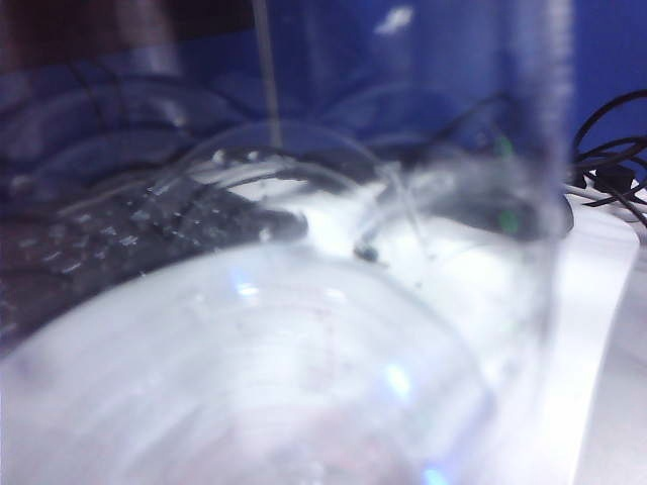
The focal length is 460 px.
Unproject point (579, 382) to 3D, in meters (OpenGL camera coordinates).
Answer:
(0.112, -0.063, -0.209)

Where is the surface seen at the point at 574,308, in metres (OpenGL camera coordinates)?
(0.133, -0.036, -0.253)

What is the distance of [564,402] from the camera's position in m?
0.199

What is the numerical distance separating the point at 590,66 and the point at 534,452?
37.9cm

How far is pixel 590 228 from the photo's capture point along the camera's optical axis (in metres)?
0.327

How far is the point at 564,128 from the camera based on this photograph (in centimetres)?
45.0

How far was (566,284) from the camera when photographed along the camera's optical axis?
10.73 inches

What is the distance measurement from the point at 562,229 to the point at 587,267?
0.040 m

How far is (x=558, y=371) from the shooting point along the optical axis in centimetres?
21.5

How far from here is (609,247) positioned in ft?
1.003

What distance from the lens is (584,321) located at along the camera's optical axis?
24.4 cm

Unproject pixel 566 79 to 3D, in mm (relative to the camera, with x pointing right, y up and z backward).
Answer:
(224, 157, -441)

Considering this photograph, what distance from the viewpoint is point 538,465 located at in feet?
0.574

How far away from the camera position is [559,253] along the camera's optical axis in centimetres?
30.3
